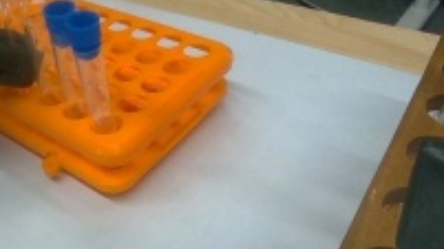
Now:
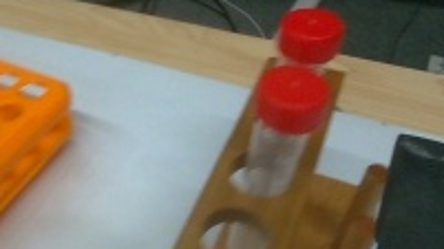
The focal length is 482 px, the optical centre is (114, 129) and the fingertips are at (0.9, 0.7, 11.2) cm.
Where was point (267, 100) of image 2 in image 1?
out of view
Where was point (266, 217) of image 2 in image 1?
out of view
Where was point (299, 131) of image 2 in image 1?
out of view
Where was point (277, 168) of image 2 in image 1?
out of view
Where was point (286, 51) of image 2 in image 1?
out of view
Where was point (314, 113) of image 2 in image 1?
out of view
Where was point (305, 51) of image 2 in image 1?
out of view
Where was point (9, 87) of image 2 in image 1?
[172, 48]
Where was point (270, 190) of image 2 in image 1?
out of view
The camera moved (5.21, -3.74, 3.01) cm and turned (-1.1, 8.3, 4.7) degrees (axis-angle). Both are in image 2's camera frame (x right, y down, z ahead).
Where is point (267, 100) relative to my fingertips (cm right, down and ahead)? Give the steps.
In image 1: out of view, so can't triangulate
Depth by eye ≈ 14.0 cm
Right of the camera = (x - centre x) × depth / focal length = (267 - 114) × 14.0 / 482 = 4.4 cm
Down from the camera = (y - centre y) × depth / focal length = (100 - 129) × 14.0 / 482 = -0.8 cm
From the fingertips = (right, down, depth) - fingertips = (4.4, -0.8, 14.0) - (0.9, 0.7, 11.2) = (3.5, -1.5, 2.8) cm
Between the fingers? no
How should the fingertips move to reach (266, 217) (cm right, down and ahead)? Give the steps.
In image 1: out of view, so can't triangulate
Depth by eye ≈ 16.3 cm
Right of the camera = (x - centre x) × depth / focal length = (266 - 114) × 16.3 / 482 = 5.1 cm
Down from the camera = (y - centre y) × depth / focal length = (217 - 129) × 16.3 / 482 = 3.0 cm
From the fingertips = (right, down, depth) - fingertips = (5.1, 3.0, 16.3) - (0.9, 0.7, 11.2) = (4.2, 2.3, 5.1) cm
Between the fingers? no
